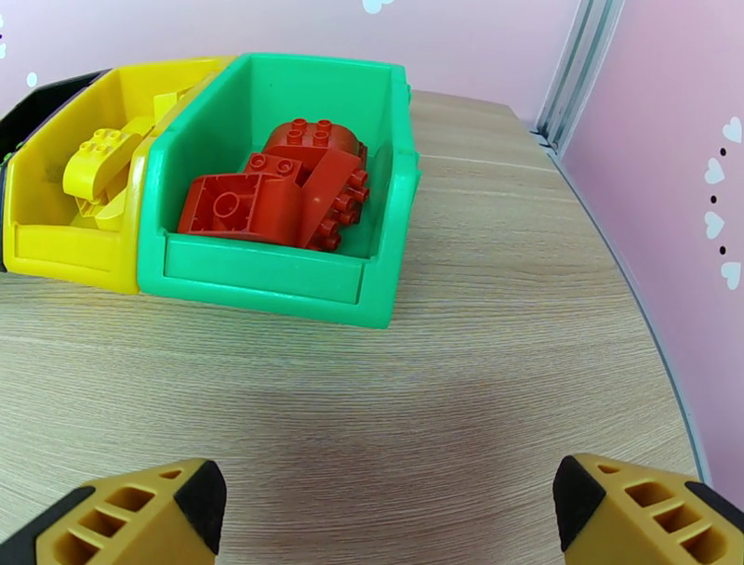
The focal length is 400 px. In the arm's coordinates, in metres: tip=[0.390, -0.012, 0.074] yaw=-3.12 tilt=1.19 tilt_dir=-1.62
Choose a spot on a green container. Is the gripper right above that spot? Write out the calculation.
Green container: pixel (270, 279)
Where the gripper would land: (363, 517)
Offset right in the image ≈ -0.045 m
Offset up in the image ≈ 0.084 m
Image right, in the arm's axes = (cos(yaw), sin(yaw)) = (cos(-3.12), sin(-3.12)) = (-1.000, -0.022)
Image up, in the arm's axes = (-sin(yaw), cos(yaw)) = (0.022, -1.000)
Move = offset right × image right + offset up × image up = -0.045 × (-1.000, -0.022) + 0.084 × (0.022, -1.000) = (0.047, -0.083) m
New position = tip + move = (0.390, -0.012) + (0.047, -0.083) = (0.437, -0.095) m
Length of the move = √(0.047² + (-0.083)²) = 0.095 m
Lined up (within 0.02 m)? 0.095 ≥ 0.02, so no
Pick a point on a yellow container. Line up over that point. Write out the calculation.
Yellow container: pixel (66, 246)
Where the gripper would land: (363, 517)
Offset right in the image ≈ -0.160 m
Offset up in the image ≈ 0.090 m
Image right, in the arm's axes = (cos(yaw), sin(yaw)) = (cos(-3.12), sin(-3.12)) = (-1.000, -0.022)
Image up, in the arm's axes = (-sin(yaw), cos(yaw)) = (0.022, -1.000)
Move = offset right × image right + offset up × image up = -0.160 × (-1.000, -0.022) + 0.090 × (0.022, -1.000) = (0.162, -0.086) m
New position = tip + move = (0.390, -0.012) + (0.162, -0.086) = (0.552, -0.098) m
Length of the move = √(0.162² + (-0.086)²) = 0.183 m
Already lined up (within 0.02 m)? 0.183 ≥ 0.02, so no
